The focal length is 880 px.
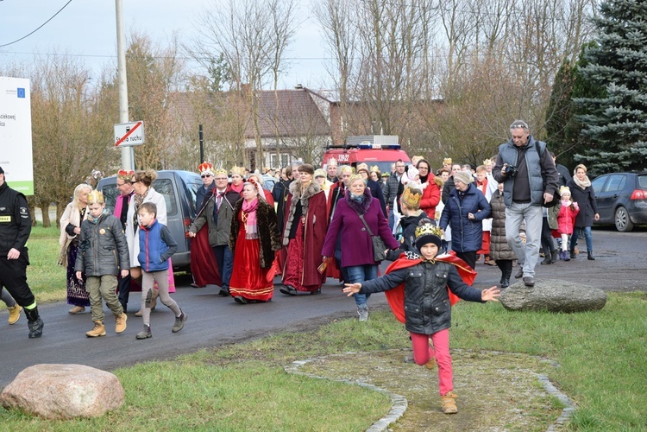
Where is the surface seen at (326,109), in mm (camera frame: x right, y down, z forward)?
(166, -5859, 48344)

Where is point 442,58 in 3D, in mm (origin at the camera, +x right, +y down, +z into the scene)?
(6034, -8009, 44719)

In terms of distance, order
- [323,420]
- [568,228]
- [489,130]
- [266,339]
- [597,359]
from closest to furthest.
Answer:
1. [323,420]
2. [597,359]
3. [266,339]
4. [568,228]
5. [489,130]

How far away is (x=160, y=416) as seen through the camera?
20.0 ft

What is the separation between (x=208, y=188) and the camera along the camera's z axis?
1433 cm

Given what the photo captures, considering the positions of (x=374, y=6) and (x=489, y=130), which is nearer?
(x=489, y=130)

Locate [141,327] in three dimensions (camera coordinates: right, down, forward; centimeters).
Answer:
(-218, 133, 1053)

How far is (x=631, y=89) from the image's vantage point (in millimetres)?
28141

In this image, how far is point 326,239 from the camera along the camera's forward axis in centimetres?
1063

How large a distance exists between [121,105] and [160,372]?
12.1 m

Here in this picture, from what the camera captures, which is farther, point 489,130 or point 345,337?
point 489,130

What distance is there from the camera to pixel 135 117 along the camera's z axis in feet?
132

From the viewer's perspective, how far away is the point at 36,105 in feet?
98.9

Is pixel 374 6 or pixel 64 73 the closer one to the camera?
pixel 64 73

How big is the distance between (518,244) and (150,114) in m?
30.5

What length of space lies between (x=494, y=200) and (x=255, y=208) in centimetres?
379

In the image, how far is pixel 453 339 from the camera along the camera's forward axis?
29.6 feet

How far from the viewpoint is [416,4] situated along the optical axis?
45.1m

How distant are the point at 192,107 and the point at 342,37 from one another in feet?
29.0

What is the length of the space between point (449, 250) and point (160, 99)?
26718mm

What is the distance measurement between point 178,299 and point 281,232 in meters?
2.41

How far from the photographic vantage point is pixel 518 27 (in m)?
35.3

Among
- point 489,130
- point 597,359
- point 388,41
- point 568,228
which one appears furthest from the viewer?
point 388,41
